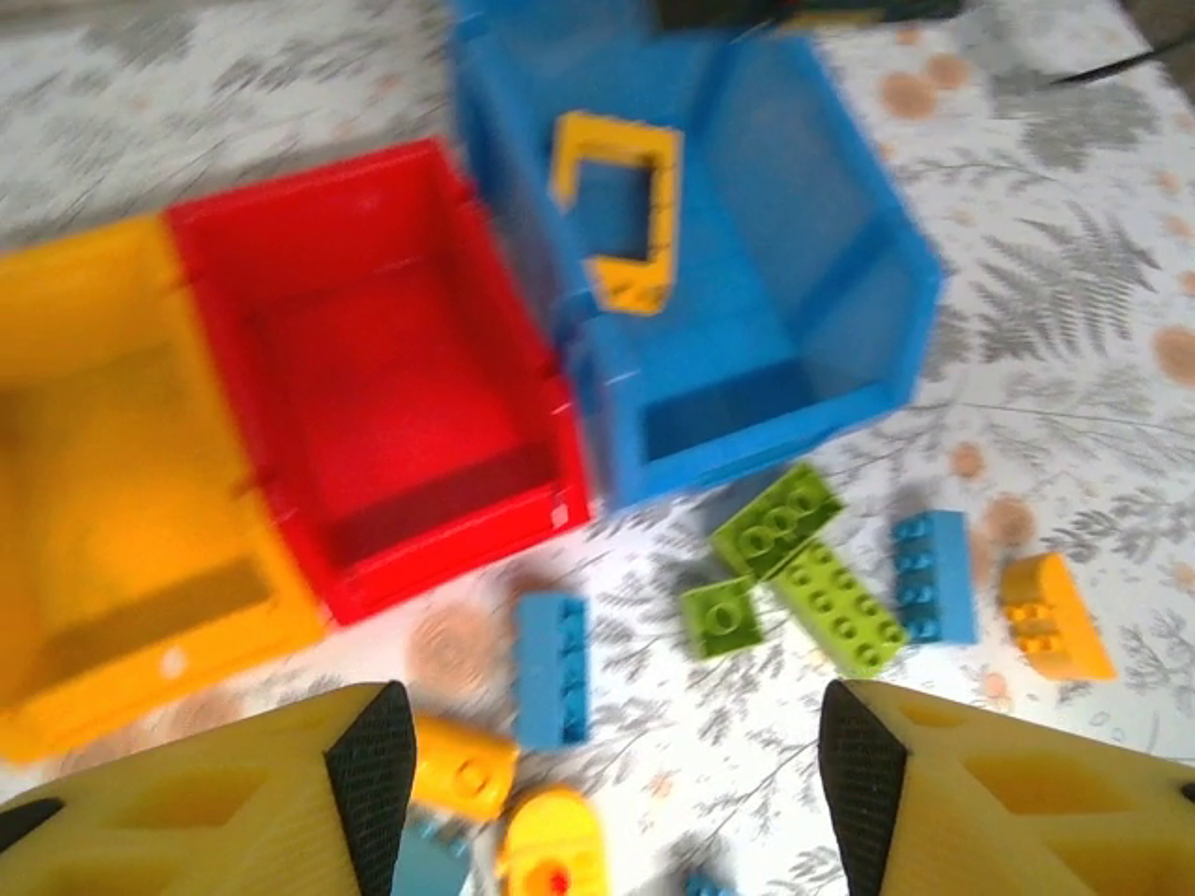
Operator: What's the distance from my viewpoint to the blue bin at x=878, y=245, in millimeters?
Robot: Somewhere near 314 millimeters.
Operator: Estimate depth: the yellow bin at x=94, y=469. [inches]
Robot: About 12.9 inches.
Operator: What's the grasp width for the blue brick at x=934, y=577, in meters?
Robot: Roughly 0.035 meters.
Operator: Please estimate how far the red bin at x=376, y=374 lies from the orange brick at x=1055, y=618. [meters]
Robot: I get 0.350 meters.
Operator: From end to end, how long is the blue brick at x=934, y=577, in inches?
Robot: I make the blue brick at x=934, y=577 about 2.4 inches.
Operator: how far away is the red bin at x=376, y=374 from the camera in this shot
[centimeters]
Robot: Estimated at 36.1 centimeters.
